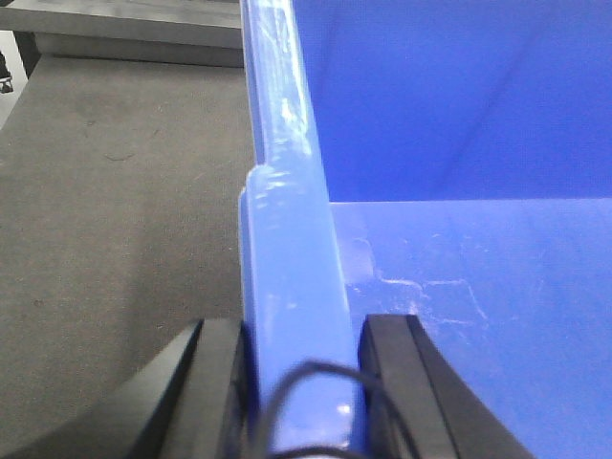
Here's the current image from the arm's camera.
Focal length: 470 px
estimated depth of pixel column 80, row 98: 75.1 cm
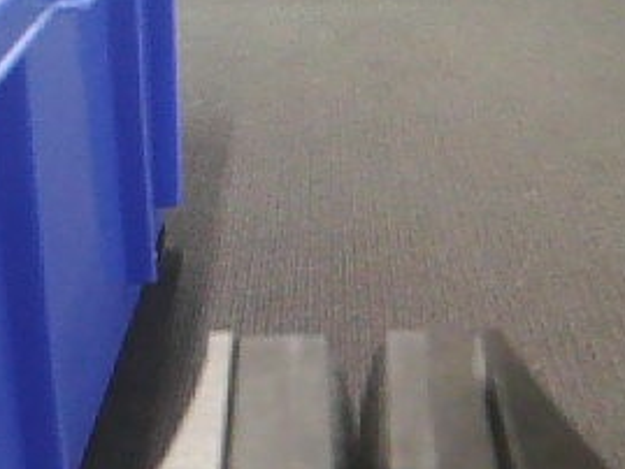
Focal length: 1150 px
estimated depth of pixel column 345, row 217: 50.7 cm
